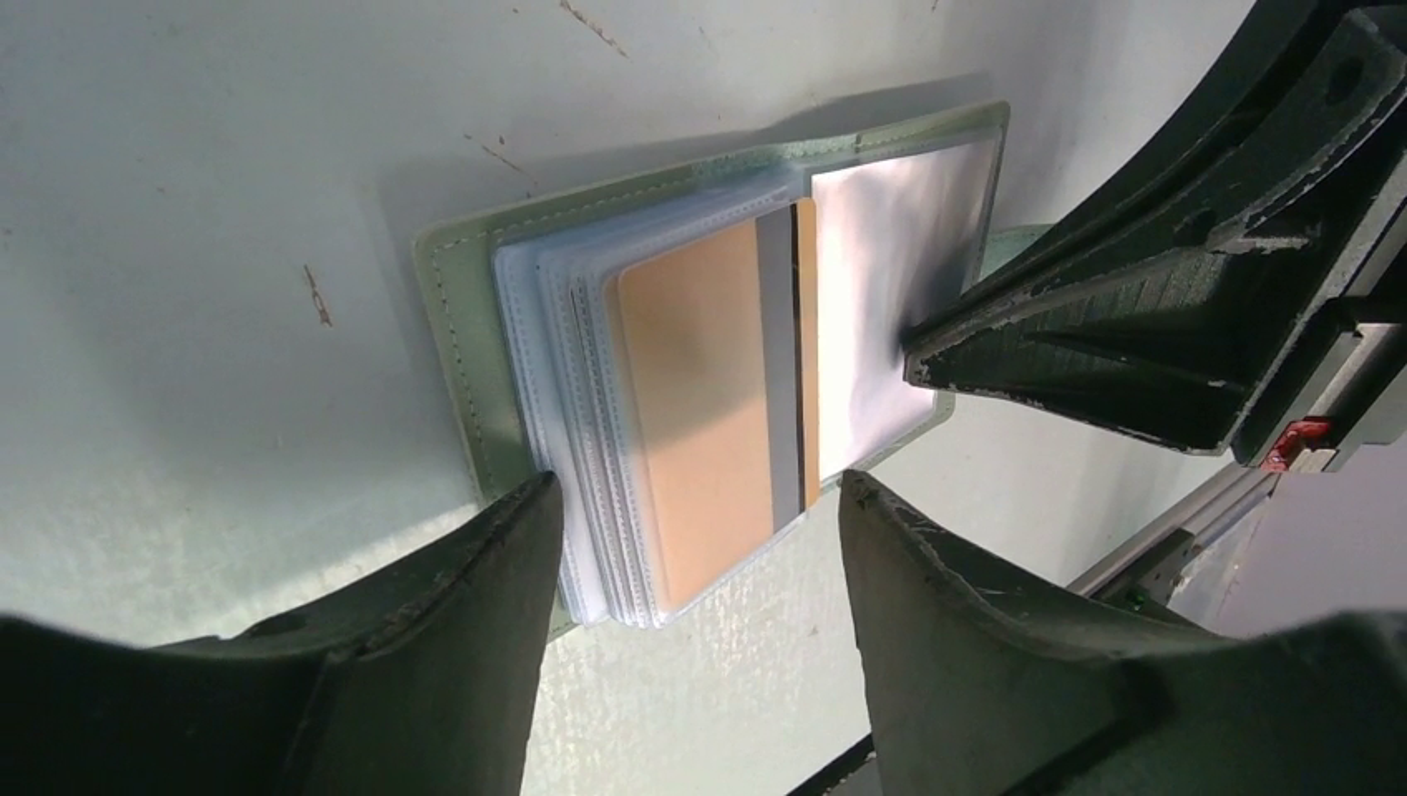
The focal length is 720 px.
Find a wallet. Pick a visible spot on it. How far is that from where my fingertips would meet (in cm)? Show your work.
Where the fingertips would meet: pixel (699, 485), depth ≈ 14.9 cm
Wallet: pixel (676, 307), depth ≈ 13.9 cm
Forward = object depth - fingertip depth = 13.9 - 14.9 = -1.0 cm
Right of the fingertips ≈ -0.4 cm
Down from the fingertips ≈ -3.6 cm
Total distance = sqrt(forward^2 + right^2 + down^2) = sqrt((-1.0)^2 + (-0.4)^2 + (-3.6)^2) = 3.8 cm
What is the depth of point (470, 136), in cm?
12.2
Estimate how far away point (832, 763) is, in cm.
30.5
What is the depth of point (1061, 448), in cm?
32.1
